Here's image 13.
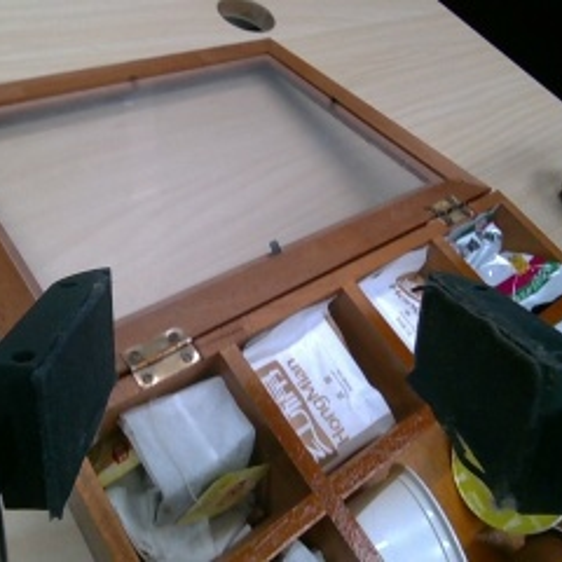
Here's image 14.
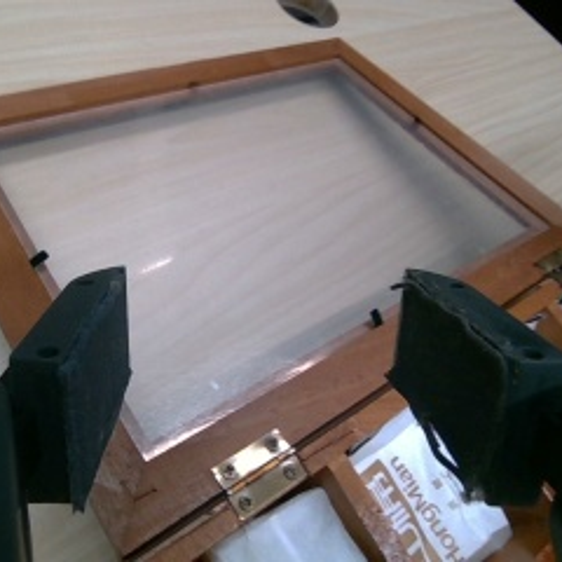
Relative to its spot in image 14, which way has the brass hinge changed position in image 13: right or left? left
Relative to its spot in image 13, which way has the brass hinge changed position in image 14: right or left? right
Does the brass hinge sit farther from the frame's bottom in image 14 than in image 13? no
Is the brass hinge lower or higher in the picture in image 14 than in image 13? lower
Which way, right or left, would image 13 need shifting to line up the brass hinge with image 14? right
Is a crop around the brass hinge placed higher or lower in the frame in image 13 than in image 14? higher
